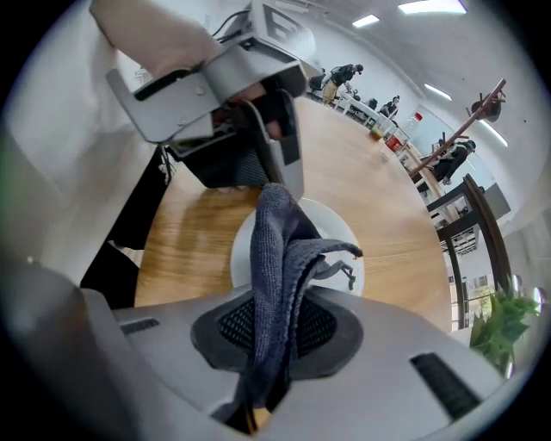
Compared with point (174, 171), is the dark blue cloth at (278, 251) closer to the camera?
yes

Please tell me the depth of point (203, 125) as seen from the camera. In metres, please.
Approximately 0.066 m.

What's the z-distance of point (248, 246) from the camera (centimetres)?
That's 12.3 cm.

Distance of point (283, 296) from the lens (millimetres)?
77 mm, roughly.

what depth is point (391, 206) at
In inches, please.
I'd say 9.7 in.

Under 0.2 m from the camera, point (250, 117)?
yes

